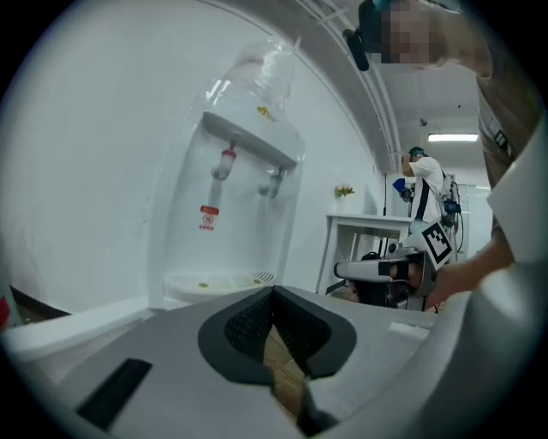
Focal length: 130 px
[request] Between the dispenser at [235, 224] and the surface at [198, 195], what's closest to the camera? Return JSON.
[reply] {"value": "surface at [198, 195]"}
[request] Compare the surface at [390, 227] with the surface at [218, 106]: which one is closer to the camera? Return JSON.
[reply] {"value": "surface at [218, 106]"}
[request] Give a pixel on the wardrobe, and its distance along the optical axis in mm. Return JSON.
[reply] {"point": null, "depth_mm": null}
